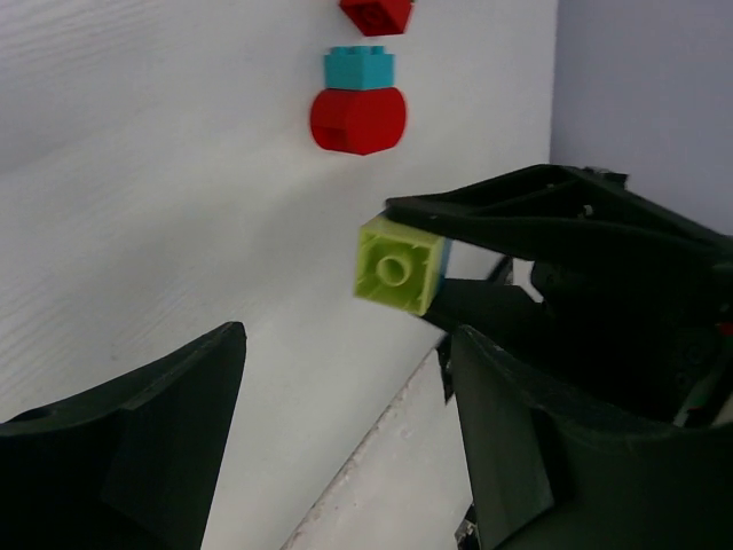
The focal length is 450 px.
measured depth of the teal brick @ (359, 68) = 25.8 cm
more distant: pixel (623, 198) or pixel (529, 323) = Pixel (529, 323)
lens-to-pixel (112, 342) distance = 21.8 cm
